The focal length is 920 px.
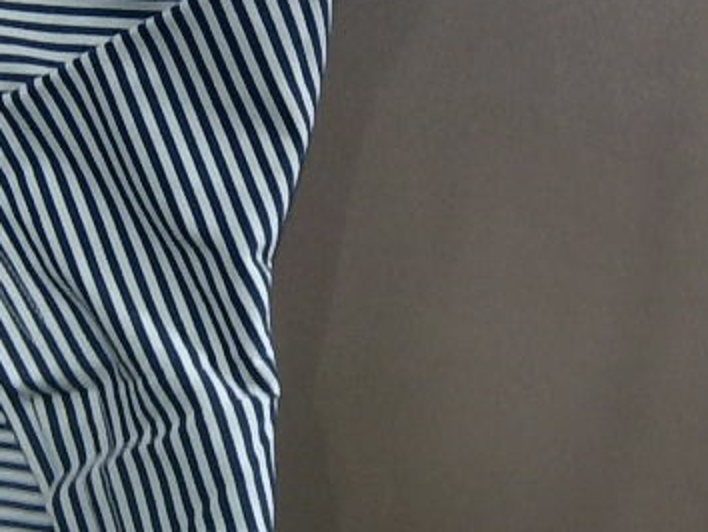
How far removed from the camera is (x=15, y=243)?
0.302 meters

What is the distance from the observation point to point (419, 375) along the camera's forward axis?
292 mm

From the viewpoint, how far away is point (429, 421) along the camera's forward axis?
0.291 meters

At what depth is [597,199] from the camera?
0.950ft

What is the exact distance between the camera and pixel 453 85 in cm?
29.4

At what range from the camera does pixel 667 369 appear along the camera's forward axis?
0.938ft

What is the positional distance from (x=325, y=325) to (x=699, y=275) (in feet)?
0.380

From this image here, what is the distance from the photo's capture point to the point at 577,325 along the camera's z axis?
0.289m

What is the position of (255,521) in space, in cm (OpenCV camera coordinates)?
(-3.0, 7.7, 27.7)

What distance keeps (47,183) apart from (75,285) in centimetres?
3.7

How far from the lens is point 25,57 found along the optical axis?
0.992 ft

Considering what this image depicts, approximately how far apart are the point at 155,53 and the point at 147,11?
0.020 metres

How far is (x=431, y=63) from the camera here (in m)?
0.295

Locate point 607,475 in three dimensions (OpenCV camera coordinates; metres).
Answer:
(0.077, 0.064, 0.286)

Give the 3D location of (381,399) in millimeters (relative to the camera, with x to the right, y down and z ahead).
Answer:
(8, 42, 293)

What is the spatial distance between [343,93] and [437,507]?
135mm

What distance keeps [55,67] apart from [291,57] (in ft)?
0.267
